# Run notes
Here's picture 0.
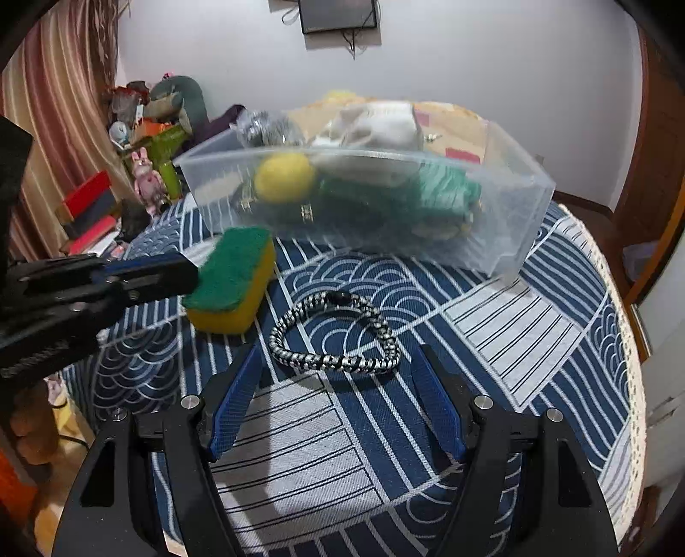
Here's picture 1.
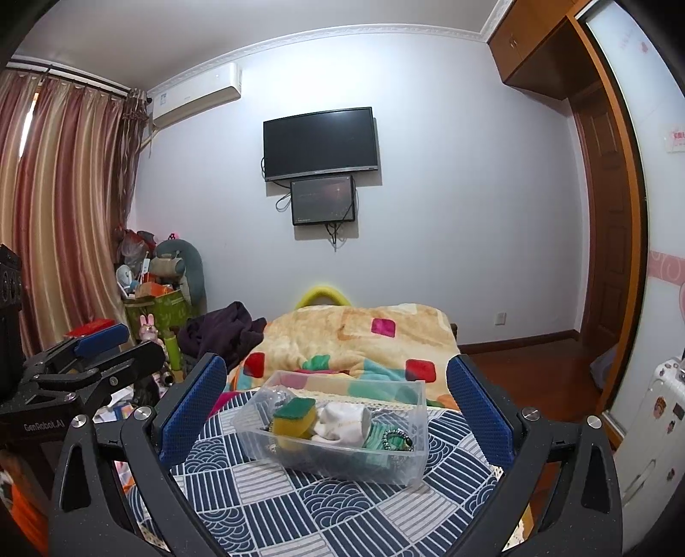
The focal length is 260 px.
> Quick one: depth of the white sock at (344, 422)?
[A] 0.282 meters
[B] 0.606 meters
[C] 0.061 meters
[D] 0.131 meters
[A] 0.282 meters
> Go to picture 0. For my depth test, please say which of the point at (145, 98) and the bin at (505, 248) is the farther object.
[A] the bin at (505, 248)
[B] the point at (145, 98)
[B] the point at (145, 98)
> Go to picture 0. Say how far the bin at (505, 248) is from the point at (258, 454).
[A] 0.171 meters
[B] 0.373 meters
[A] 0.171 meters
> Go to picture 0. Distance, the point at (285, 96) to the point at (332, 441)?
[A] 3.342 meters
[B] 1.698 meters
[B] 1.698 meters
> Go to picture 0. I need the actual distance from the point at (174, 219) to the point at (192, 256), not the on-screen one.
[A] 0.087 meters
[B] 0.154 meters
[A] 0.087 meters
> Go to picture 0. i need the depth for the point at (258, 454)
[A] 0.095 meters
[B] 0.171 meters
[A] 0.095 meters
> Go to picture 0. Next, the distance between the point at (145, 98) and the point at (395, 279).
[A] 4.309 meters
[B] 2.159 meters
[B] 2.159 meters
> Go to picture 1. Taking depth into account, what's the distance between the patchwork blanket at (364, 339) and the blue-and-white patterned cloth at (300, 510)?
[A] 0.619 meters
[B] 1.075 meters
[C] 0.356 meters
[A] 0.619 meters
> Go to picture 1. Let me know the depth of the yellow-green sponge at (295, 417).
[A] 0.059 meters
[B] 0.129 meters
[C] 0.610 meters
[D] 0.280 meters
[D] 0.280 meters
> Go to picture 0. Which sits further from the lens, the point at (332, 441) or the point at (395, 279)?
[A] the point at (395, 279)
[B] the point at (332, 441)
[A] the point at (395, 279)
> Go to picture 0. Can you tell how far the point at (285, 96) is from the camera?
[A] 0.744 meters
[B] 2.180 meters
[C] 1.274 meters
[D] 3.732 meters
[C] 1.274 meters
